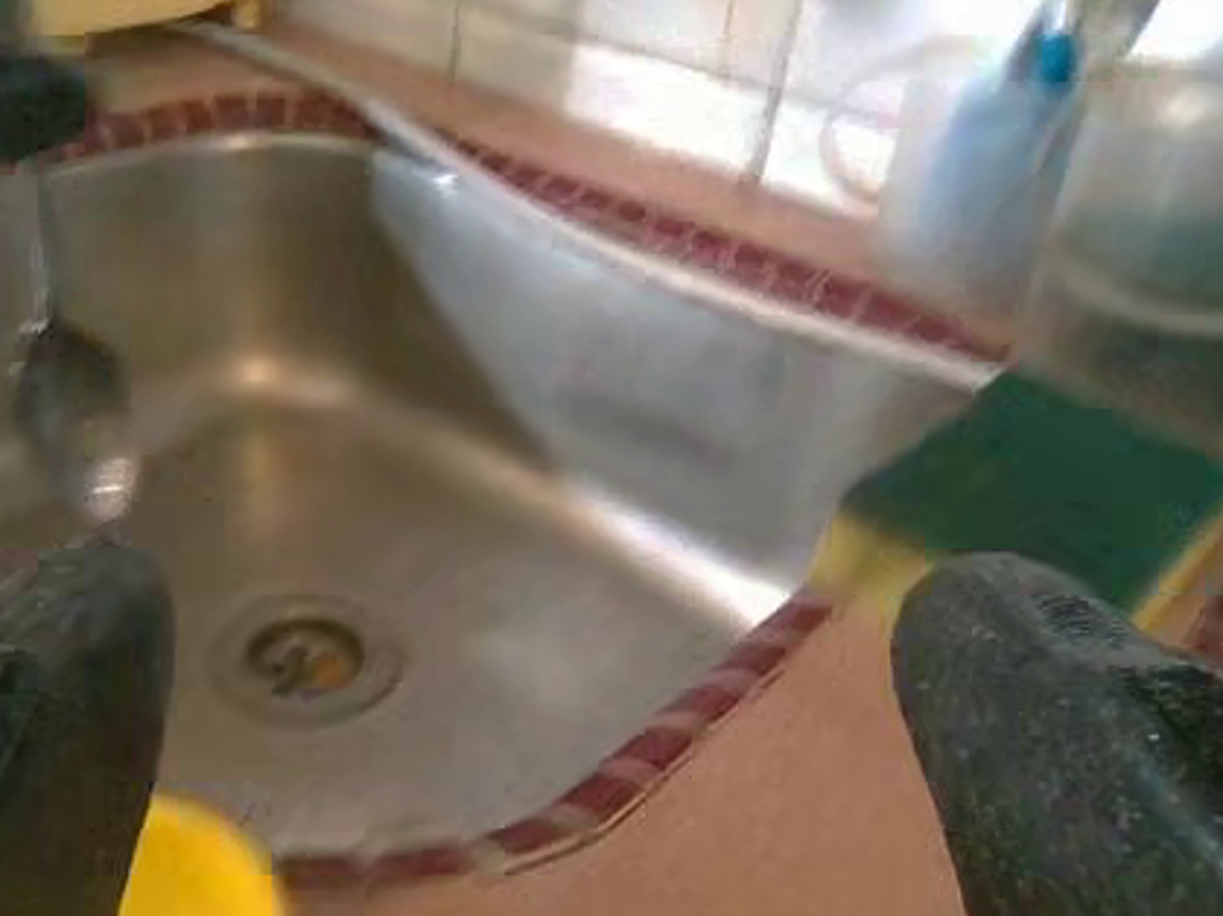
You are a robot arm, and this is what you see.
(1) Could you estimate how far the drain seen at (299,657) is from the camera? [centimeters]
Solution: It's about 50.5 cm away.
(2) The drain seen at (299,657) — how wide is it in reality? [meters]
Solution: Somewhere near 0.080 m.
